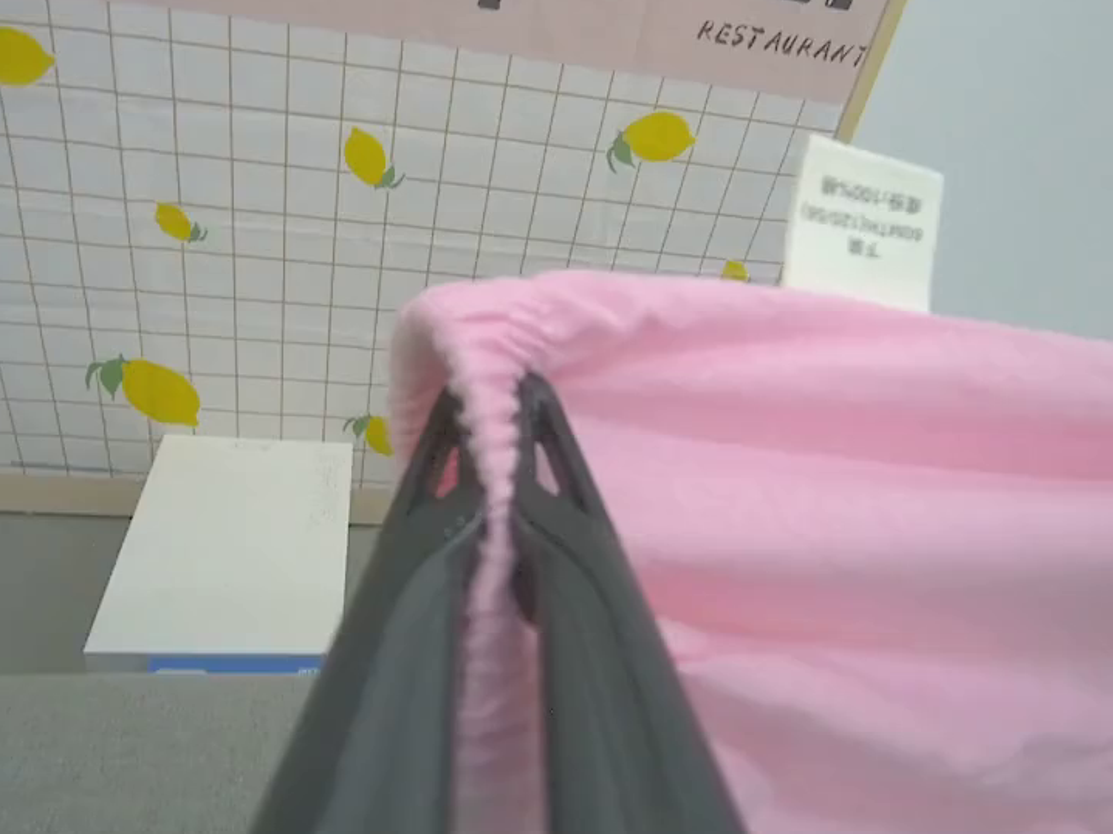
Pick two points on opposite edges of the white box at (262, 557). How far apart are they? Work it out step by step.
Real span ≈ 22.1 cm
Edges: (120, 551), (345, 562)
Span in the image = √((345 - 120)² + (562 - 551)²) = 225 px
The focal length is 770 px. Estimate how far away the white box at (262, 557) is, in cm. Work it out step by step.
Depth = focal length · real span / span in the image = 770 · 22.1 / 225 = 75.6 cm
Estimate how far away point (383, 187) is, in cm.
74.5
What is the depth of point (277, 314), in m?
0.811
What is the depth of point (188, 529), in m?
0.785
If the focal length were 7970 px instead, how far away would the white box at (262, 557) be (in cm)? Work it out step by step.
Depth = focal length · real span / span in the image = 7970 · 22.1 / 225 = 782.8 cm
